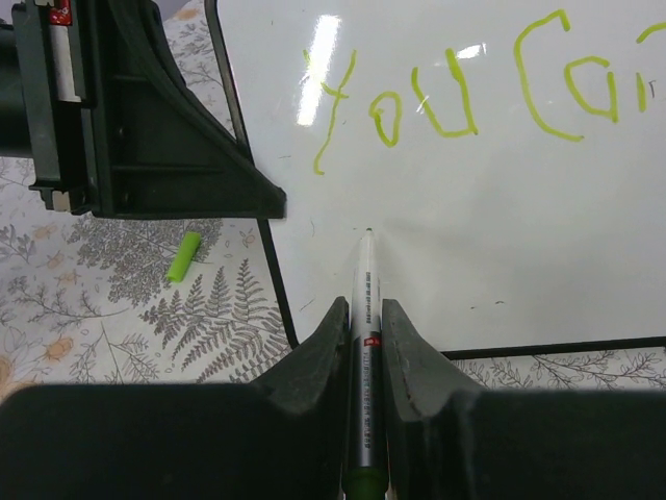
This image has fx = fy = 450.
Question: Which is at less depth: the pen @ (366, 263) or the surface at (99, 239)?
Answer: It looks like the pen @ (366, 263) is nearer.

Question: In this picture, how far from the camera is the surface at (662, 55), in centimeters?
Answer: About 17.3 cm from the camera.

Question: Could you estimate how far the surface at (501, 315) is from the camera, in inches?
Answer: 9.1 in.

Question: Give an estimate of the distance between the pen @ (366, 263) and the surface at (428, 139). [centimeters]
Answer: Approximately 7.1 cm.

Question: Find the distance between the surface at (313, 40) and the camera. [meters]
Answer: Around 0.207 m.

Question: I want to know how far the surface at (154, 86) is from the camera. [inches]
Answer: Roughly 8.1 in from the viewpoint.

